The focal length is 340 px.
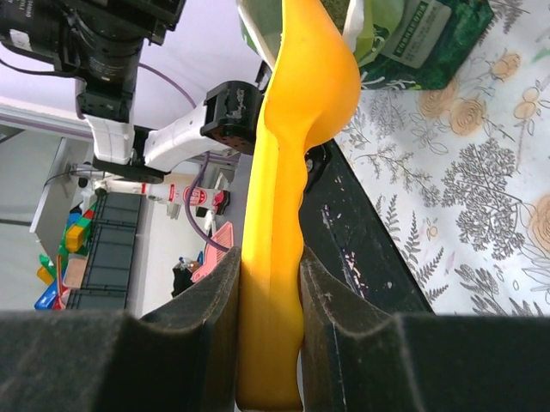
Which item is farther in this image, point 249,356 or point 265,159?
point 265,159

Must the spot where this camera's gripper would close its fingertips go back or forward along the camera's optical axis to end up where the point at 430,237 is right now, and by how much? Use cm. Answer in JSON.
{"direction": "forward", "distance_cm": 11.8}

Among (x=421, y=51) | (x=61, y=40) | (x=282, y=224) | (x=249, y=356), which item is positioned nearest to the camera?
(x=249, y=356)

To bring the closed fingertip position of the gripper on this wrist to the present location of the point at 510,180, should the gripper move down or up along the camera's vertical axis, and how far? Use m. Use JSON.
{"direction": "up", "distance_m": 0.038}

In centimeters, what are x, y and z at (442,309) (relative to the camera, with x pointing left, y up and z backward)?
(-12.3, -7.4, -24.7)

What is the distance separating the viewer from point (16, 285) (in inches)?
96.36

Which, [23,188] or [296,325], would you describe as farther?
[23,188]

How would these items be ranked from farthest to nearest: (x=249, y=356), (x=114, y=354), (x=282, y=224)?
(x=282, y=224) > (x=249, y=356) > (x=114, y=354)

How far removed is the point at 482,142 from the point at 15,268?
125.20 inches

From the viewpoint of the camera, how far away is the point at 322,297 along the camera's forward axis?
0.089 m

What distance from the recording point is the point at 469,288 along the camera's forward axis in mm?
230

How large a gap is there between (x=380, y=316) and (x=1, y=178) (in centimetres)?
385.0

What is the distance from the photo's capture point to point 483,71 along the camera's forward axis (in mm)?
246

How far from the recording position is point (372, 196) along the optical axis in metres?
0.341

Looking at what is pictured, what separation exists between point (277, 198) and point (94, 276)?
2.589 meters

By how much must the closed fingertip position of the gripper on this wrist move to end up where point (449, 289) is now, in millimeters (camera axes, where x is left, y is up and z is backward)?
(-128, -39, -95)

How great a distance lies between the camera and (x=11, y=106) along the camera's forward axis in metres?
0.693

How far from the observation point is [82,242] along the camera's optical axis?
257.5 centimetres

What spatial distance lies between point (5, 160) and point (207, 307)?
397.2cm

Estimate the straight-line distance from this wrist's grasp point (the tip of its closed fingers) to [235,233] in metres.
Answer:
0.622

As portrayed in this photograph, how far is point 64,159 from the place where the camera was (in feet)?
2.750

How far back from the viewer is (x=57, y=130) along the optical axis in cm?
73.8

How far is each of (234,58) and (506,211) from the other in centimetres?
65.6

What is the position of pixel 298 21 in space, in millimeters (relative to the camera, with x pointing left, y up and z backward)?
(-11, 88, -157)

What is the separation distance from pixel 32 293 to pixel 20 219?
2.557 ft

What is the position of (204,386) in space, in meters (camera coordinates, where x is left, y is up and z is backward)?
(0.013, -0.033, -0.062)

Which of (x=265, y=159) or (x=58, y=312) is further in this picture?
(x=265, y=159)
